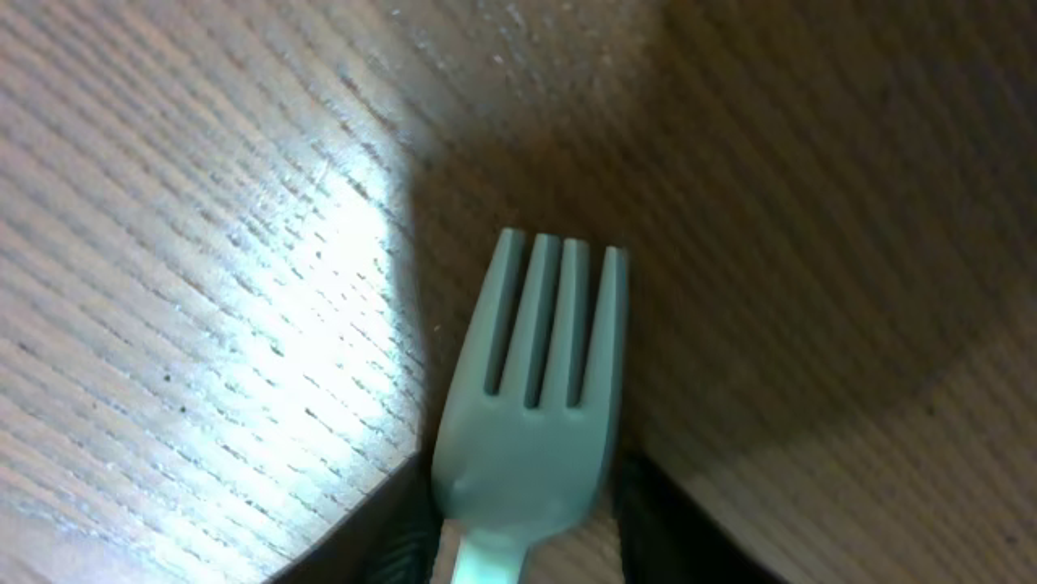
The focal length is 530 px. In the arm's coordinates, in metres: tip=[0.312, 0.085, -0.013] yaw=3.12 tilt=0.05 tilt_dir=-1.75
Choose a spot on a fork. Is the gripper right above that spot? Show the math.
Fork: at (527, 427)
Going straight down, the gripper lands at: (517, 479)
Gap right in the image ≈ 0.002 m
Gap up in the image ≈ 0.020 m
Image right, in the arm's axes = (cos(yaw), sin(yaw)) = (cos(3.12), sin(3.12)) = (-1.000, 0.022)
Image up, in the arm's axes = (-sin(yaw), cos(yaw)) = (-0.022, -1.000)
Move = gap right * image right + gap up * image up = 0.002 * (-1.000, 0.022) + 0.020 * (-0.022, -1.000) = (-0.002, -0.020) m
Goal = tip + move = (0.312, 0.085) + (-0.002, -0.020) = (0.310, 0.065) m
Distance to move = sqrt((-0.002)^2 + (-0.020)^2) = 0.02010 m
Lined up (within 0.02 m)? 0.02010 >= 0.02, so no
